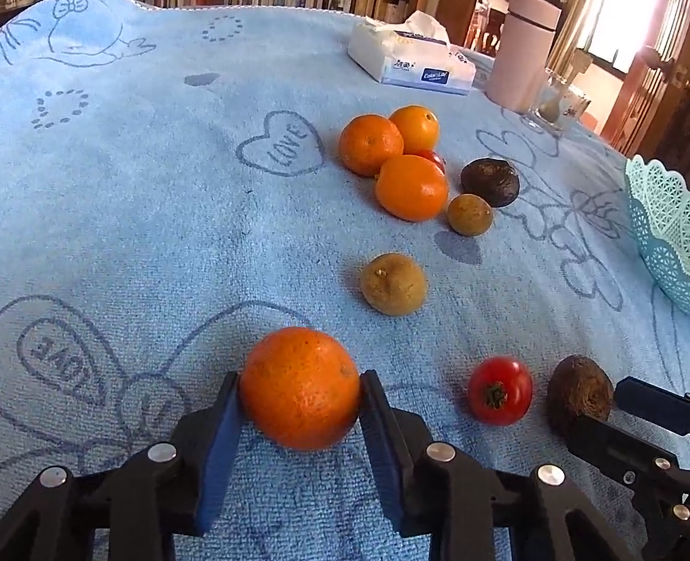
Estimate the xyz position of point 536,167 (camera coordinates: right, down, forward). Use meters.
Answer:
(0.182, -0.104, 0.309)

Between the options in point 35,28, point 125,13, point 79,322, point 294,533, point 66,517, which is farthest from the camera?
point 125,13

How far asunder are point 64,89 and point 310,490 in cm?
34.2

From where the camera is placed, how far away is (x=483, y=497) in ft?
0.204

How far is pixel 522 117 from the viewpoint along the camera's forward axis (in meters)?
0.403

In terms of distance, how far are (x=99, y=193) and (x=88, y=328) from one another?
0.087m

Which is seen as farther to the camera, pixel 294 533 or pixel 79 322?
pixel 79 322

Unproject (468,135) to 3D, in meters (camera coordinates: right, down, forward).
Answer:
(0.114, -0.129, 0.308)

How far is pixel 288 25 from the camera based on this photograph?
15.49 inches

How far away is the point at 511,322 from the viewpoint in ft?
0.588

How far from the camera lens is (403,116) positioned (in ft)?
0.744

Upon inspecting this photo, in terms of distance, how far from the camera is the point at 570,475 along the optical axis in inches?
4.98

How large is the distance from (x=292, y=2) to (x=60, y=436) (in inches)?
59.86

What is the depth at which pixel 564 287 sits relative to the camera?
210 mm

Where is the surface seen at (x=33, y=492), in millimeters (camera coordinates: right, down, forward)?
(-62, 44, 47)

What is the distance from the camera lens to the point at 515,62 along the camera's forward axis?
0.370 metres

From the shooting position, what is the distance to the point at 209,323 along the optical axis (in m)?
0.140

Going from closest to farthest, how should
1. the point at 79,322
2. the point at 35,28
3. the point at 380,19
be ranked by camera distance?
the point at 79,322
the point at 35,28
the point at 380,19

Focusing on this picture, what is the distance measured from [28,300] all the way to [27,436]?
6.3 cm

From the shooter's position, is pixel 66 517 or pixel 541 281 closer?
pixel 66 517

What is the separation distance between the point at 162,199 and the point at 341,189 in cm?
10.1

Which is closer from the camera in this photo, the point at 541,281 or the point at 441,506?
the point at 441,506

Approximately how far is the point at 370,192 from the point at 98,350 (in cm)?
16.7
